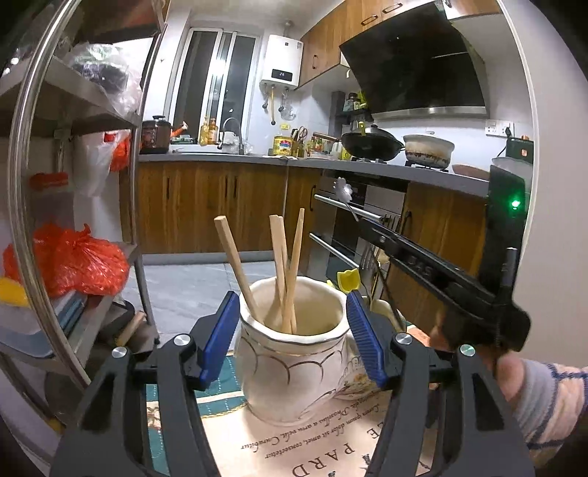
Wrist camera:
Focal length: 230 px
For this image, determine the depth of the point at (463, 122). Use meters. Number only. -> 0.80
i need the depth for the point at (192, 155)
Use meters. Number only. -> 1.28
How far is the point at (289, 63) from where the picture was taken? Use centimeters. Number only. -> 159
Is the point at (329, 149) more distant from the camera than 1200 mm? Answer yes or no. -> yes
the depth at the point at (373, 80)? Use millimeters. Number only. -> 1108
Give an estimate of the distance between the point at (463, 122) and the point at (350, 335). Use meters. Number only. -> 1.28
